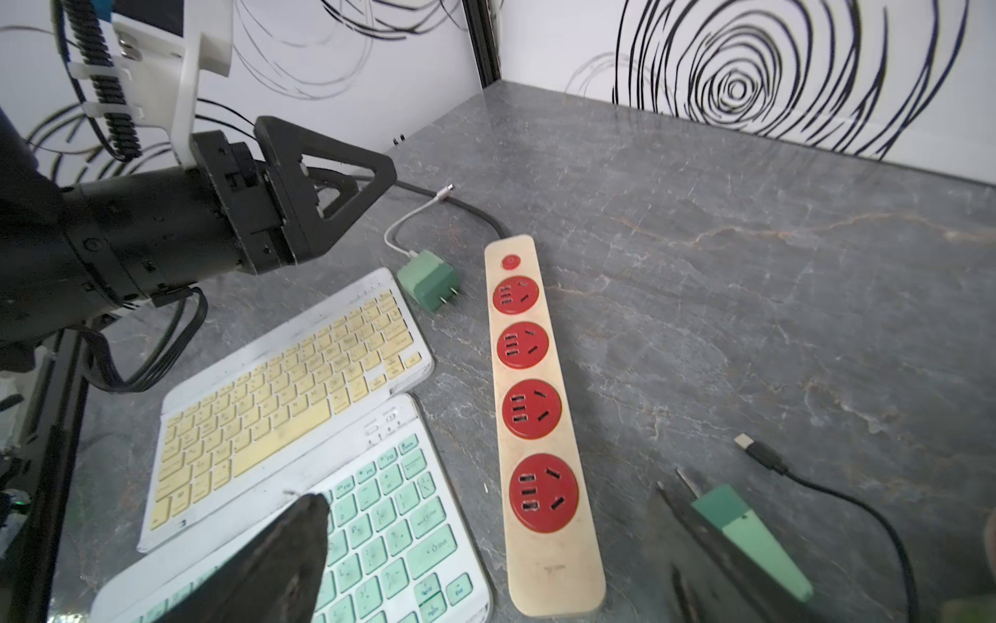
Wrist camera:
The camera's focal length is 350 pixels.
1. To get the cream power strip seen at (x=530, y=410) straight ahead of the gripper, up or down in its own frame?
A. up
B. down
B
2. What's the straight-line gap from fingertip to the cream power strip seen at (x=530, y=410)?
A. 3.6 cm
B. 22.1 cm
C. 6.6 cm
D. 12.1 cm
D
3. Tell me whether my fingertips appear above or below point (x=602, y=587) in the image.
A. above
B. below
A
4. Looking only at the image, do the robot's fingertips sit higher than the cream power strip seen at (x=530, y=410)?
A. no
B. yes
A
